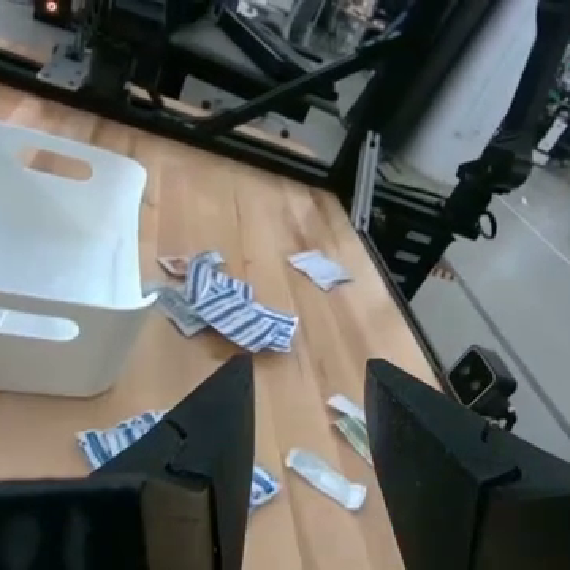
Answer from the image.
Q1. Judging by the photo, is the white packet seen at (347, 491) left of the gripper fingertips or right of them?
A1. right

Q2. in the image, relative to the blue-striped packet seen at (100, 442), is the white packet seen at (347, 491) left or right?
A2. right

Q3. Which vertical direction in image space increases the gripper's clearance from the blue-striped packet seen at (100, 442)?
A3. up

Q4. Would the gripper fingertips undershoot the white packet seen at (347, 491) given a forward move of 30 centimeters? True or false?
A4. false

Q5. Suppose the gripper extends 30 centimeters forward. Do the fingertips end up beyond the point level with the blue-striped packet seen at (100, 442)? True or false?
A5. true

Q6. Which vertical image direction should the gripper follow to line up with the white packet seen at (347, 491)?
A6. down

